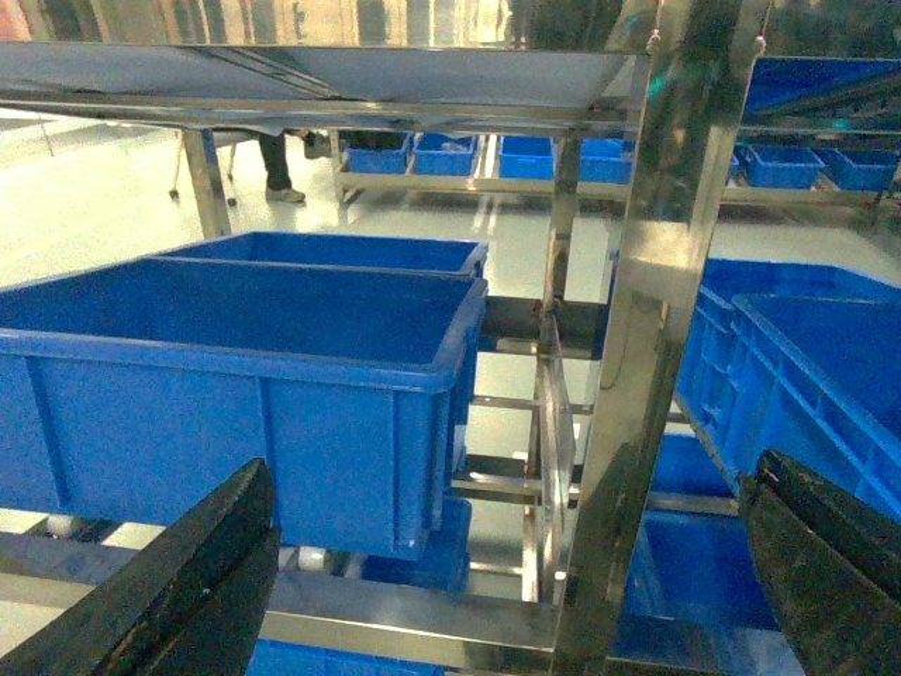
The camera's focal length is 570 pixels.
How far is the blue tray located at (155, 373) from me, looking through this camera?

about 42.2 centimetres

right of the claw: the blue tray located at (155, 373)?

no

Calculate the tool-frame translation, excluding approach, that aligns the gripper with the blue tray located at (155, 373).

23.6 centimetres to the left, then 15.9 centimetres down

